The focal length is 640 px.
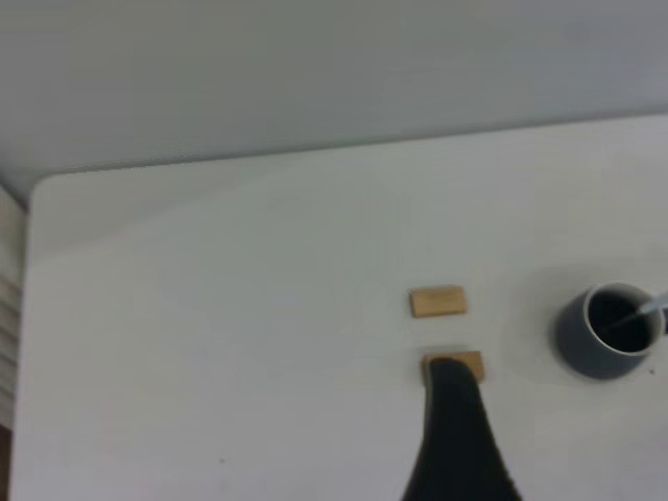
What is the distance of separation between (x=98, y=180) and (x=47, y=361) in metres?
0.239

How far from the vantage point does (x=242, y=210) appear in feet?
2.627

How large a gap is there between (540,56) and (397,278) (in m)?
0.308

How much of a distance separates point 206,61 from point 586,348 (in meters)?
0.503

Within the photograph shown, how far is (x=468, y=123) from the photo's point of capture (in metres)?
0.848

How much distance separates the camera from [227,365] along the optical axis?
2.337ft

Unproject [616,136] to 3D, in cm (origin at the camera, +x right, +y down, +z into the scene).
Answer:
(36.5, -16.2, 85.7)

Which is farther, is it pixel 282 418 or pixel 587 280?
pixel 587 280

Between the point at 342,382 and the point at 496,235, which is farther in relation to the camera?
the point at 496,235

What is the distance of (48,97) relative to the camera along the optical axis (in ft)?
2.334

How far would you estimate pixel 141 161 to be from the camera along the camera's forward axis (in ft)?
2.721

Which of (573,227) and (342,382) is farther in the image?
(573,227)

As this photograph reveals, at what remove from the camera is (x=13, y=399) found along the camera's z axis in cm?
82.1

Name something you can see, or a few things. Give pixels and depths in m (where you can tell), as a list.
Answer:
- cup (595,344): 0.647 m
- arched block (472,365)

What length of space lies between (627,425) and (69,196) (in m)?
0.704

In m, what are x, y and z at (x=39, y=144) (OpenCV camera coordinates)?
(-0.363, -0.137, 0.777)

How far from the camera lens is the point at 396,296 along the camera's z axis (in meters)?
0.752

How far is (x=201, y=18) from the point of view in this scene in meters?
0.642
